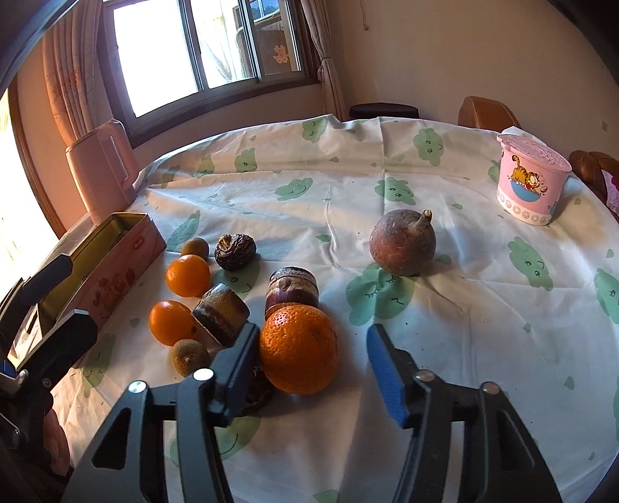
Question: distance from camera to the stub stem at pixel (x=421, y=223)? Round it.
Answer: 14 centimeters

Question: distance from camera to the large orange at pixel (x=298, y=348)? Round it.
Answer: 10 centimeters

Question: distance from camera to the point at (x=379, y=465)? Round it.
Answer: 8 centimeters

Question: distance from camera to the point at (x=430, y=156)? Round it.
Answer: 27 centimeters

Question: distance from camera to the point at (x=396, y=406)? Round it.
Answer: 7 centimeters

